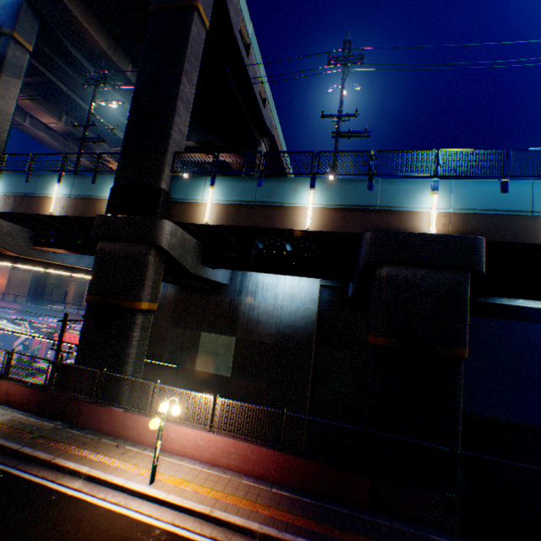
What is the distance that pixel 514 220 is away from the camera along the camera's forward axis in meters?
10.6

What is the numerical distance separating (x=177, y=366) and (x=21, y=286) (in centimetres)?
4880

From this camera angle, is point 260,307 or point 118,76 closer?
point 260,307

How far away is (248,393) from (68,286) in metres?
66.4

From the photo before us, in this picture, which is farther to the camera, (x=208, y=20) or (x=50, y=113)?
(x=50, y=113)

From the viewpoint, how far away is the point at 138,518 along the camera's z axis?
23.2ft

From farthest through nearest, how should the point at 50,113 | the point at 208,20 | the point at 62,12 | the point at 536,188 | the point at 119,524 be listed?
the point at 50,113 → the point at 62,12 → the point at 208,20 → the point at 536,188 → the point at 119,524

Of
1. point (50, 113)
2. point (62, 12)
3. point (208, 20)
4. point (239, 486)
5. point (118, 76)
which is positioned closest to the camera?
point (239, 486)

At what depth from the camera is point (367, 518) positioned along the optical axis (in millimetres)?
7832

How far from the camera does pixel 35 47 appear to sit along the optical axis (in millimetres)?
21141

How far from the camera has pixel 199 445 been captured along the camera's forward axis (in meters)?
9.55

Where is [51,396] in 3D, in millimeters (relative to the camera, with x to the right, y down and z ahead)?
(-9050, 5234, 11203)

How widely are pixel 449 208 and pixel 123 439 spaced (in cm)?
1571

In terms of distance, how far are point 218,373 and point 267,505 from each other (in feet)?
46.1

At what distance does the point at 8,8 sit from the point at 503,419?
44270 mm

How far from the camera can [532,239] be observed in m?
10.4

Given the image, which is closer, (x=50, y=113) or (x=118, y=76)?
(x=118, y=76)

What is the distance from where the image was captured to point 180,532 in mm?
6820

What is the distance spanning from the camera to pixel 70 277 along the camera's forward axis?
65.9 m

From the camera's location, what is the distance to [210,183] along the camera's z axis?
545 inches

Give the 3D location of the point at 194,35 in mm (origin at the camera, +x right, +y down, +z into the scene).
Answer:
(-4259, -13252, 15227)

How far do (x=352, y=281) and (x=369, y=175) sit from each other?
22.2 ft

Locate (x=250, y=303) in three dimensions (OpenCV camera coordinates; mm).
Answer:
(-1582, 2592, 21547)
